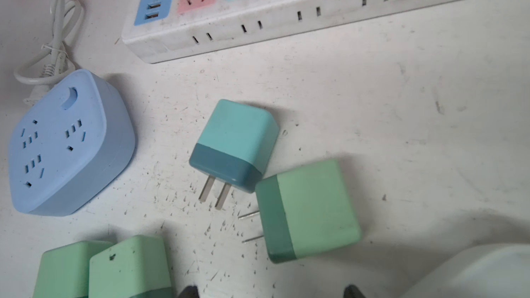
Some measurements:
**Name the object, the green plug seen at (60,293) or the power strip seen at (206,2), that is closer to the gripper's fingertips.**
the green plug

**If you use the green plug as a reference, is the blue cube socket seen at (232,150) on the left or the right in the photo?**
right

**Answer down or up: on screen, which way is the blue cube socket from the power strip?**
down

